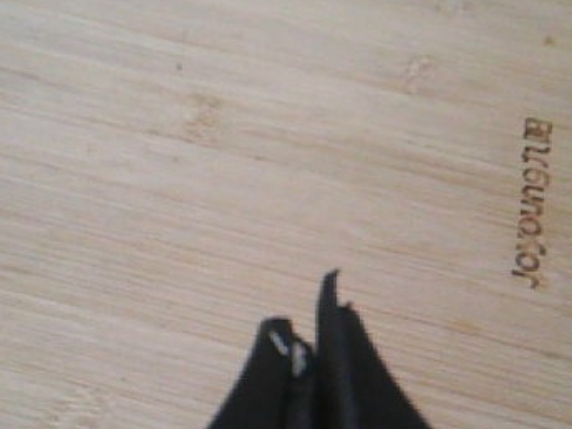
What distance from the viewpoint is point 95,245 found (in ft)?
0.848

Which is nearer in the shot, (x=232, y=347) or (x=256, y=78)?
(x=232, y=347)

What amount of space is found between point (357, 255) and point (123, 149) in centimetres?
8.8

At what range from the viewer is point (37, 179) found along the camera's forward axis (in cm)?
27.0

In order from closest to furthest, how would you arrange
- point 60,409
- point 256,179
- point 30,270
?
point 60,409, point 30,270, point 256,179

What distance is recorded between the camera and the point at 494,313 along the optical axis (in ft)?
0.835

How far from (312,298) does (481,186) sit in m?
0.074

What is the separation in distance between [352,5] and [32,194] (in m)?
0.145

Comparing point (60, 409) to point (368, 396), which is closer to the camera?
point (368, 396)

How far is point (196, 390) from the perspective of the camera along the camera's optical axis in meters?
0.237

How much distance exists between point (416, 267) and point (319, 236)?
0.033 m

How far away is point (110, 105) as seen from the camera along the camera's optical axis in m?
0.289

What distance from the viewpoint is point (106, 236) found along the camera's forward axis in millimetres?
261

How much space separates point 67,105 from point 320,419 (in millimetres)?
217

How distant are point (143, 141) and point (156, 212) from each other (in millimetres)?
29

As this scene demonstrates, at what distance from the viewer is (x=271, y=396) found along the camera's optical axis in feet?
0.299

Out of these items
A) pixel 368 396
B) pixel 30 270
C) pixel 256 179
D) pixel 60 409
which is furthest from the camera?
pixel 256 179

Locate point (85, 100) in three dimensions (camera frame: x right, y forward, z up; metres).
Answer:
(-0.071, 0.289, 0.041)

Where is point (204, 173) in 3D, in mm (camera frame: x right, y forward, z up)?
(-27, 276, 14)

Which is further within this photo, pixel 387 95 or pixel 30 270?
pixel 387 95

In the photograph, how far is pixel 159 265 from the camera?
10.09 inches

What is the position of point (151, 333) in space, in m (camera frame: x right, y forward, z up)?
(-0.039, 0.244, -0.035)

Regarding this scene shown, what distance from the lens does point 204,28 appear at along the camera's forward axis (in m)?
0.312
